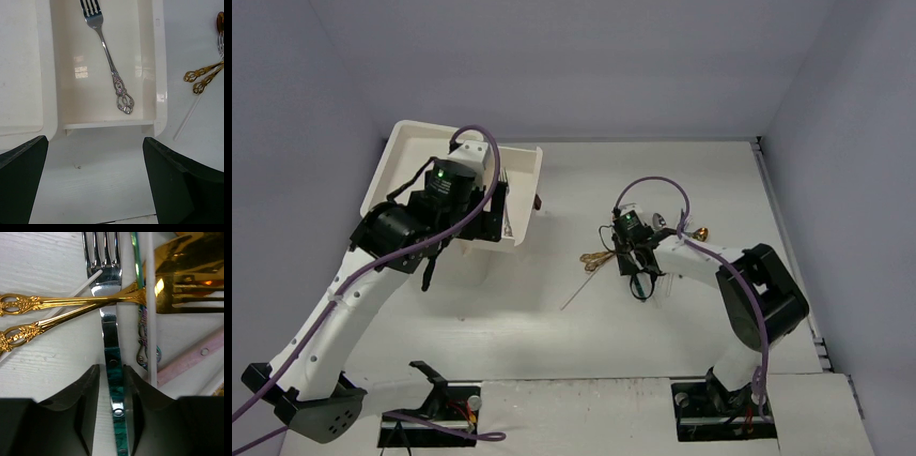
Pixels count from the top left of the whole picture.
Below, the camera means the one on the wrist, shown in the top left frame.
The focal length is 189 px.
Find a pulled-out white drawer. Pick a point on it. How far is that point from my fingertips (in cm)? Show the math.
Where the fingertips would meet: at (94, 140), depth ≈ 14.9 cm
Pulled-out white drawer: at (158, 72), depth ≈ 22.1 cm
Forward = object depth - fingertip depth = 22.1 - 14.9 = 7.2 cm
Right of the fingertips ≈ 7.2 cm
Down from the fingertips ≈ -7.1 cm
Distance = sqrt(forward^2 + right^2 + down^2) = sqrt(7.2^2 + 7.2^2 + (-7.1)^2) = 12.4 cm
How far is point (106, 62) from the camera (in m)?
0.281
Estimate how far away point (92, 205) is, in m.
0.442
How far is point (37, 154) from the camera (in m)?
0.128
